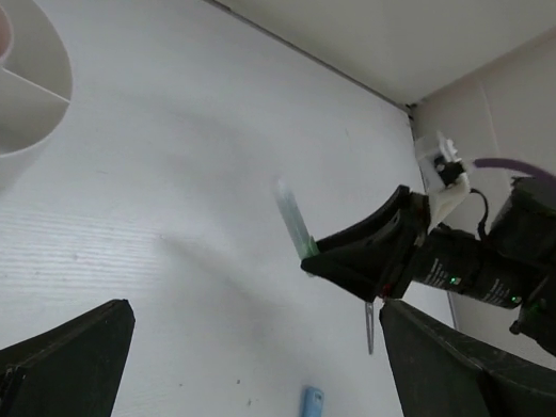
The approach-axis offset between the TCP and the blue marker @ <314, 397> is 0.110 m.
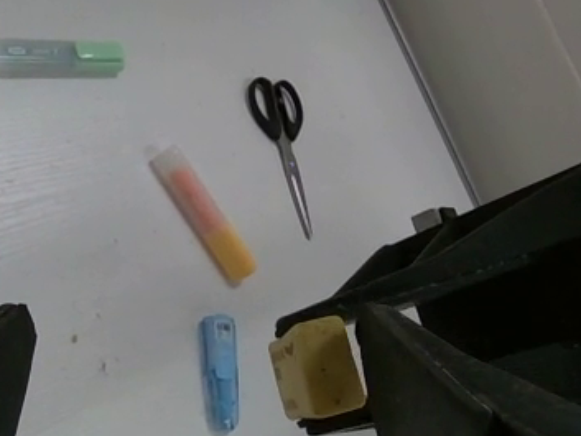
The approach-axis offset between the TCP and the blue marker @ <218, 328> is 0.172 m.
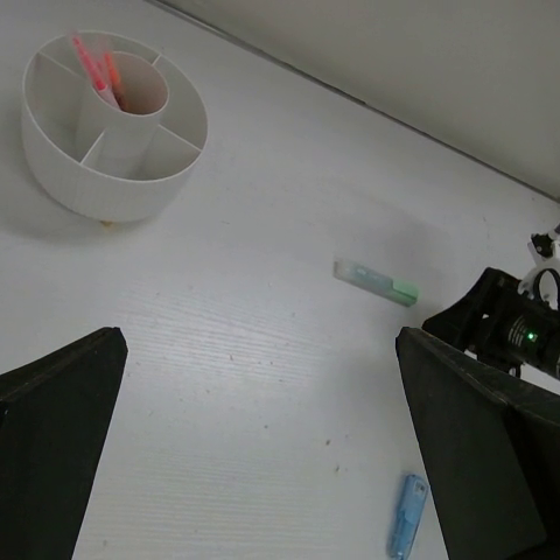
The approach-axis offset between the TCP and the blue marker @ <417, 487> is 0.055 m.
